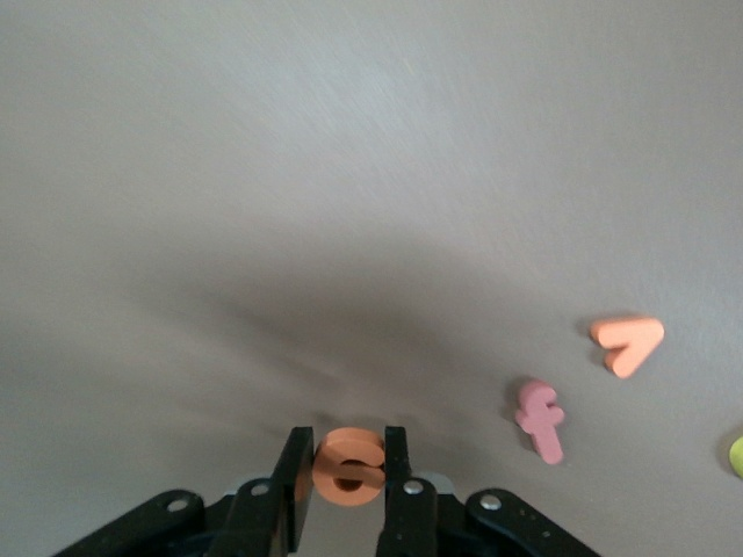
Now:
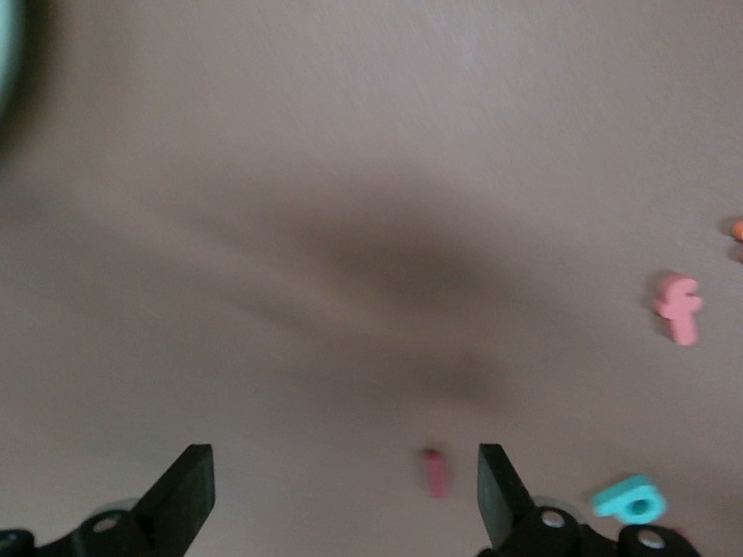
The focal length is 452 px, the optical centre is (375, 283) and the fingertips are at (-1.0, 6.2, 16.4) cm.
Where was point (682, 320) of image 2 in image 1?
[545, 435]
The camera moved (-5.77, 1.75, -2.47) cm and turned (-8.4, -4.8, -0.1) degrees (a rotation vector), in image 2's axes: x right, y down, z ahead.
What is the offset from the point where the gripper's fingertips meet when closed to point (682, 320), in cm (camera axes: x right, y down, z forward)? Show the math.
Match in image 1: (545, 435)
Lens distortion: small
With the camera's turn undone = (545, 435) rotated by (8.4, 4.8, 0.1) degrees = (582, 368)
Disparity in x = 582 - 682 = -100 px
Pixels from centre = 582 - 375 = 207 px
Depth = (focal length × move right - pixels from centre × move ahead) / disparity = (452 × (-5.77) - 207 × (-2.47)) / (-100) = (-2608.04 - (-511.29)) / (-100) = -2096.75 / (-100) = 21.0 cm
Right of the camera ≈ 14.5 cm
Down from the camera ≈ 1.8 cm
From the fingertips = (right, down, depth) - fingertips = (14.5, 1.8, 21.0) - (-1.0, 6.2, 16.4) = (15.5, -4.4, 4.6) cm
Would closing now pinch that exact spot? no
